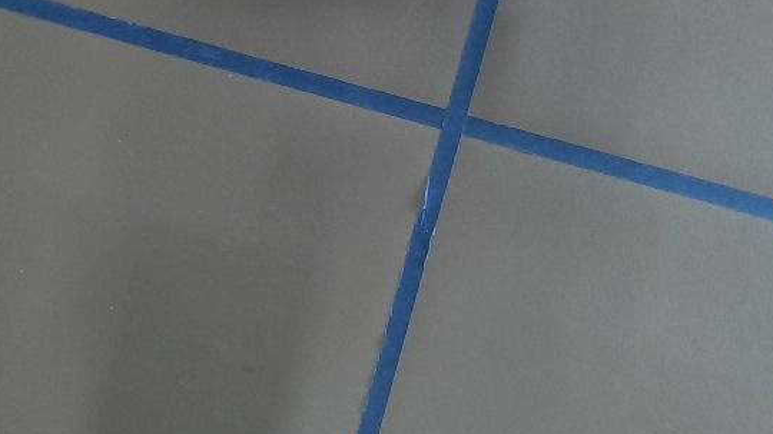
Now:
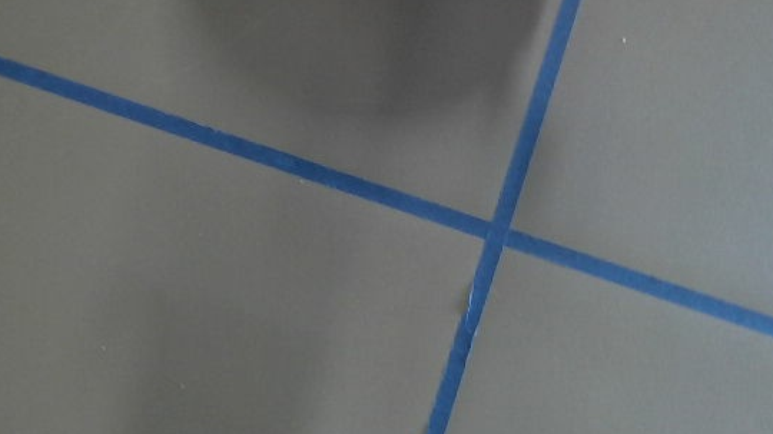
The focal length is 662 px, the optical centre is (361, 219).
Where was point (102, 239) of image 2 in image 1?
[13, 153]
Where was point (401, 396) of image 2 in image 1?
[355, 306]
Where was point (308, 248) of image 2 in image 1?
[243, 150]
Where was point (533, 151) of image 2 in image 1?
[491, 26]
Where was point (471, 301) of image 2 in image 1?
[428, 198]
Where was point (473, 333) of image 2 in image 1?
[431, 233]
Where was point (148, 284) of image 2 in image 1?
[67, 199]
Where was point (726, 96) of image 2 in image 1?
out of view
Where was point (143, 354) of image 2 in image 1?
[68, 276]
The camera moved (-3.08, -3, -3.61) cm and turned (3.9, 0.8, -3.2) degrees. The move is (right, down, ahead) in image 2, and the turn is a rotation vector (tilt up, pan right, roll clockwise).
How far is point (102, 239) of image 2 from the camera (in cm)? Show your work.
Same point in image 1: (13, 153)
Lens distortion: small
Corrected for the turn = (13, 153) rotated by (-3.9, -0.8, 3.2) degrees = (6, 178)
Shift in x = 6 − 102 = -96 px
Pixels from centre = 6 − 361 = -355 px
Depth = (focal length × move right − pixels from centre × move ahead) / shift = (662 × (-3.08) − (-355) × (-3.61)) / (-96) = (-2038.96 − 1281.55) / (-96) = -3320.51 / (-96) = 34.6 cm
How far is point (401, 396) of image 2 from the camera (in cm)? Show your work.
Same point in image 1: (355, 306)
Lens distortion: small
Corrected for the turn = (355, 306) rotated by (-3.9, -0.8, 3.2) degrees = (339, 352)
Shift in x = 339 − 401 = -62 px
Pixels from centre = 339 − 361 = -22 px
Depth = (focal length × move right − pixels from centre × move ahead) / shift = (662 × (-3.08) − (-22) × (-3.61)) / (-62) = (-2038.96 − 79.42) / (-62) = -2118.38 / (-62) = 34.2 cm
